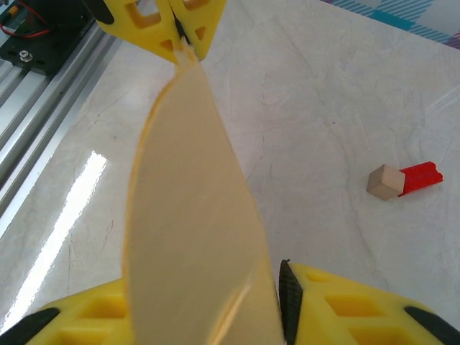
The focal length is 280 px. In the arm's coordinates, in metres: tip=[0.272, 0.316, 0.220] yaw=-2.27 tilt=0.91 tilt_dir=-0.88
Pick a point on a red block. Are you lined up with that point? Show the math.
Red block: at (422, 175)
Spot straight below the gripper: (183, 296)
Offset right in the image ≈ 0.302 m
Offset up in the image ≈ 0.146 m
Image right, in the arm's axes = (cos(yaw), sin(yaw)) = (cos(-2.27), sin(-2.27)) = (-0.644, -0.765)
Image up, in the arm's axes = (-sin(yaw), cos(yaw)) = (0.765, -0.644)
Move = offset right × image right + offset up × image up = 0.302 × (-0.644, -0.765) + 0.146 × (0.765, -0.644) = (-0.083, -0.325) m
Target = tip + move = (0.272, 0.316) + (-0.083, -0.325) = (0.189, -0.009) m
Distance to move = √((-0.083)² + (-0.325)²) = 0.335 m
Lined up (within 0.02 m)? 0.335 ≥ 0.02, so no
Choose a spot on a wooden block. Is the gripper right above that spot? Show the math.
Wooden block: at (385, 183)
Spot straight below the gripper: (183, 296)
Offset right in the image ≈ 0.236 m
Offset up in the image ≈ 0.127 m
Image right, in the arm's axes = (cos(yaw), sin(yaw)) = (cos(-2.27), sin(-2.27)) = (-0.644, -0.765)
Image up, in the arm's axes = (-sin(yaw), cos(yaw)) = (0.765, -0.644)
Move = offset right × image right + offset up × image up = 0.236 × (-0.644, -0.765) + 0.127 × (0.765, -0.644) = (-0.055, -0.262) m
Target = tip + move = (0.272, 0.316) + (-0.055, -0.262) = (0.217, 0.054) m
Distance to move = √((-0.055)² + (-0.262)²) = 0.268 m
Lined up (within 0.02 m)? 0.268 ≥ 0.02, so no
